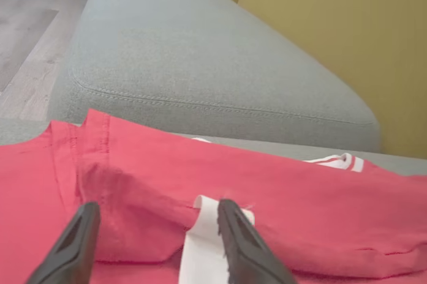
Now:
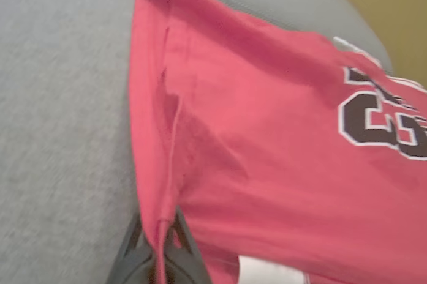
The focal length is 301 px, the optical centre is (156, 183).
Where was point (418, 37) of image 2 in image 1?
[390, 75]
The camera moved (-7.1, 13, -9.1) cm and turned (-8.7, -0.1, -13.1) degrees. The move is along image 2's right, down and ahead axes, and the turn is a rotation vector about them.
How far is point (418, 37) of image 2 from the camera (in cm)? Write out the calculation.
Same point in image 1: (390, 75)
Lens distortion: too large to triangulate
Depth: about 60.0 cm
